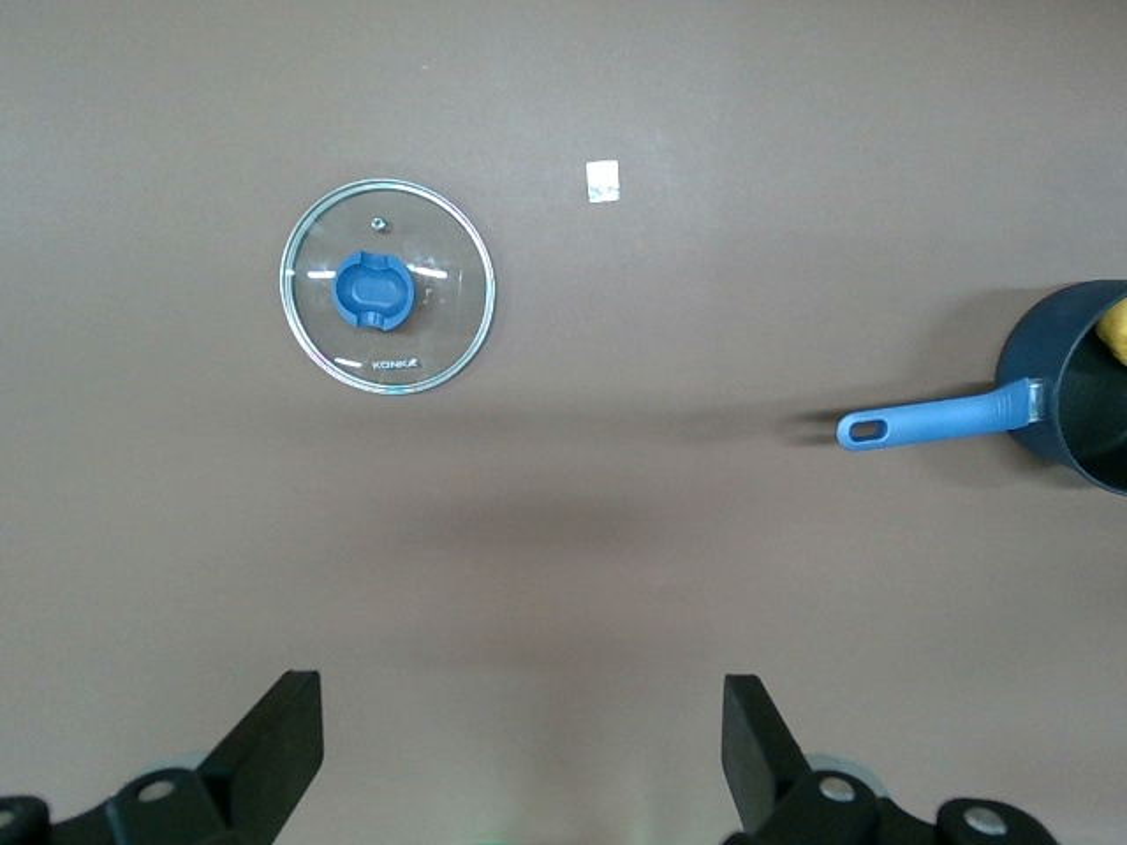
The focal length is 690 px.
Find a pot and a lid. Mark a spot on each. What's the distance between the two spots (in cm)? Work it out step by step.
Pot: pixel (1076, 384), depth ~ 59.1 cm
Lid: pixel (388, 287), depth ~ 51.5 cm
Offset in the image plane ~ 58.4 cm
Depth offset = 59.1 - 51.5 = 7.6 cm
Straight-line distance = sqrt(offset in the image plane**2 + depth offset**2) = sqrt(58.4**2 + 7.6**2) = 58.9 cm
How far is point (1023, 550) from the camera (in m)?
0.628
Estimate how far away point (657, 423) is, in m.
0.592
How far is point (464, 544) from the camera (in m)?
0.614
